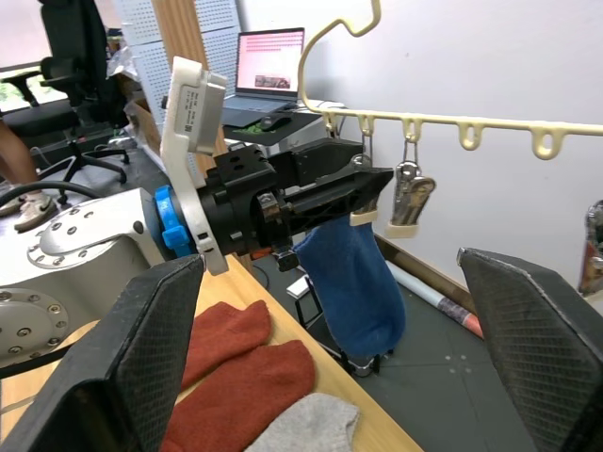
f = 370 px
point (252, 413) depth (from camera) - 33.2 cm
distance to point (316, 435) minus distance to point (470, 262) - 21.5 cm
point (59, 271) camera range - 17.8 cm
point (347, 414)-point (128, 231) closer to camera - point (128, 231)
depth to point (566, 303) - 6.8 cm
